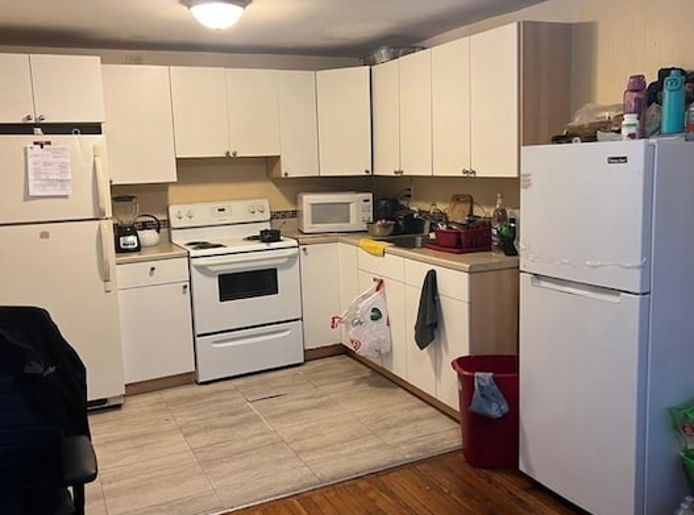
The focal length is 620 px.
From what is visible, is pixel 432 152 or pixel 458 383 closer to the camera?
pixel 458 383

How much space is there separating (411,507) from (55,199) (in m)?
2.50

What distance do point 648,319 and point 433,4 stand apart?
2.03 m

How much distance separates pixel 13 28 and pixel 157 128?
0.99m

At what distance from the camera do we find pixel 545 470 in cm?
269

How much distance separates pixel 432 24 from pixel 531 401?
7.83ft

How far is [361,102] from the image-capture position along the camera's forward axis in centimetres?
439

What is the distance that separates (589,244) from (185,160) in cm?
303

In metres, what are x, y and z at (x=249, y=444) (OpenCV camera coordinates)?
(-0.51, 0.98, 3.24)

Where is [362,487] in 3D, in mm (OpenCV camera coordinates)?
(69, 1031, 2798)

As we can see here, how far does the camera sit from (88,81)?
11.6ft

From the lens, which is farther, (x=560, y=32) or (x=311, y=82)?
(x=311, y=82)

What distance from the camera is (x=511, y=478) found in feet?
9.41

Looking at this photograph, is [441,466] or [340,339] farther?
[340,339]

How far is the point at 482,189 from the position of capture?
3989 mm

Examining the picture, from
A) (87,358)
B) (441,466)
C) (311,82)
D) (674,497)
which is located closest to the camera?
(674,497)

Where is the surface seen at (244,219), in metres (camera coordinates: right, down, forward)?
(-0.77, -0.29, 4.62)

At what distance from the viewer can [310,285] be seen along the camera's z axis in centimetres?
439

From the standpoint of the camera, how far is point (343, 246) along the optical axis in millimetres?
4423

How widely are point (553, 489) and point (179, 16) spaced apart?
3016 mm

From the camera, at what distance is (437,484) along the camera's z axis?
2827 mm

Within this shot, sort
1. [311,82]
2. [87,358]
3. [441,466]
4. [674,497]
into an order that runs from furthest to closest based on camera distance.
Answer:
[311,82]
[87,358]
[441,466]
[674,497]

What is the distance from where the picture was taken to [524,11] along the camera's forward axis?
356 cm
